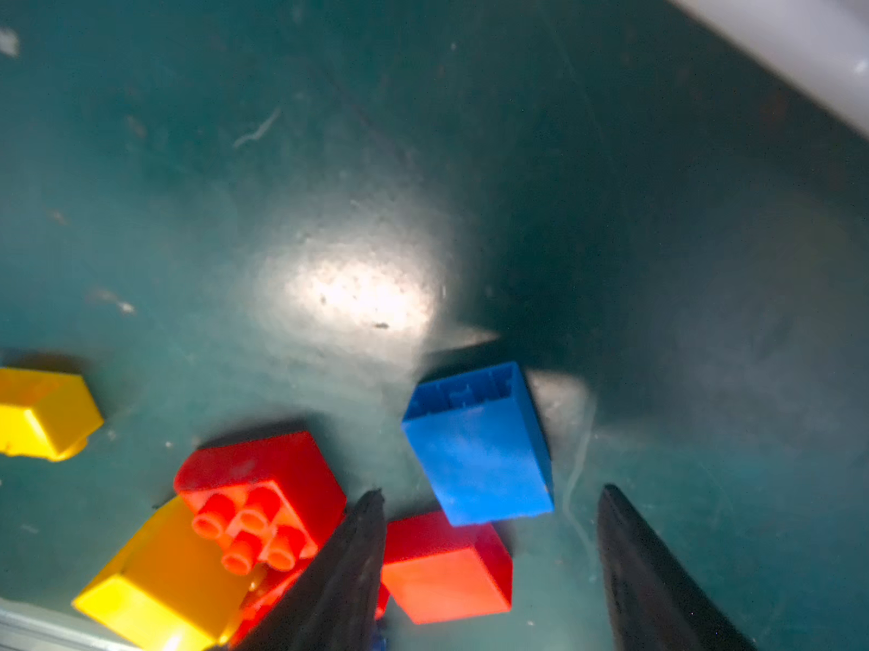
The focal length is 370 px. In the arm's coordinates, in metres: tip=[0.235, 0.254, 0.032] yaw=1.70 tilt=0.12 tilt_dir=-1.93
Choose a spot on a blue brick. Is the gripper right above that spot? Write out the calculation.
Blue brick: pixel (479, 446)
Going straight down, the gripper lands at: (483, 498)
Error right in the picture ≈ -0.001 m
Error up in the picture ≈ 0.017 m
Picture right, in the arm's axes = (cos(yaw), sin(yaw)) = (cos(1.70), sin(1.70)) = (-0.129, 0.992)
Picture up, in the arm's axes = (-sin(yaw), cos(yaw)) = (-0.992, -0.129)
Move = error right × picture right + error up × picture up = -0.001 × (-0.129, 0.992) + 0.017 × (-0.992, -0.129) = (-0.017, -0.003) m
Target = tip + move = (0.235, 0.254) + (-0.017, -0.003) = (0.218, 0.251) m
Distance to move = √((-0.017)² + (-0.003)²) = 0.017 m
Lined up (within 0.02 m)? 0.017 < 0.02, so yes
